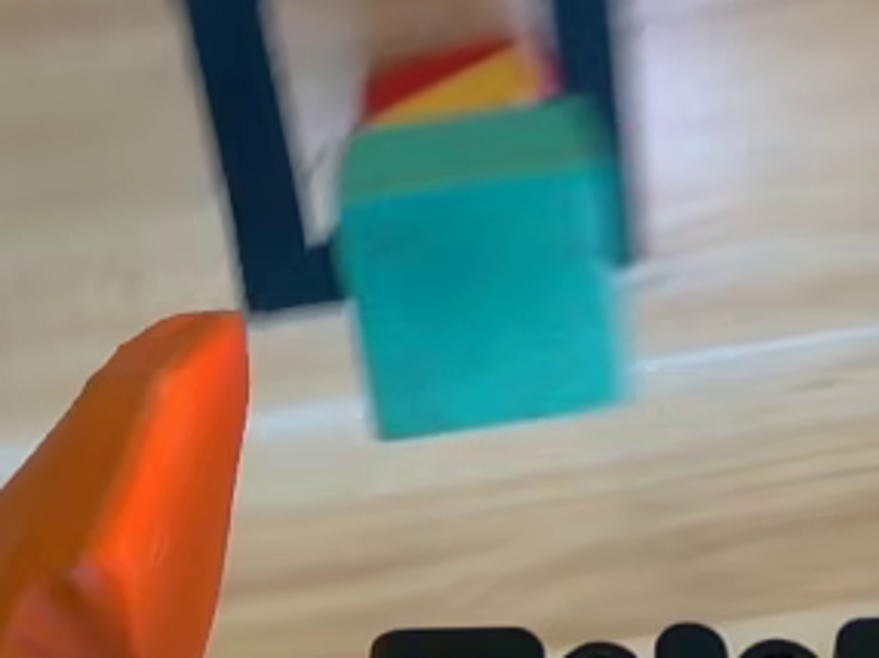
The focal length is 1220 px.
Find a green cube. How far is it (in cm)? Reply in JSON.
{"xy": [480, 222], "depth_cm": 17.8}
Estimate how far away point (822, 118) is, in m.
0.31
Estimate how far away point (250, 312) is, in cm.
31.1
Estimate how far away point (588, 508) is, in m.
0.34
